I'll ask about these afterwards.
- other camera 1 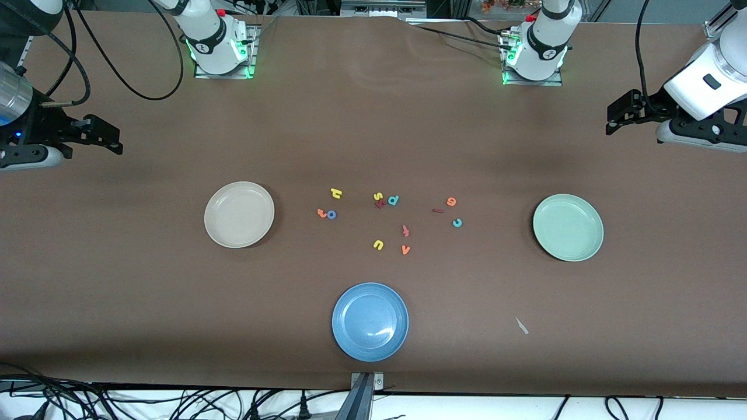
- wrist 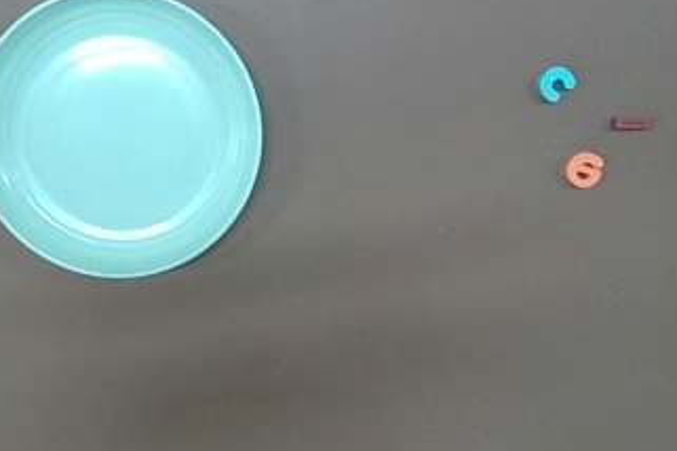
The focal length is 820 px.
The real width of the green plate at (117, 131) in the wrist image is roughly 7.8 in.
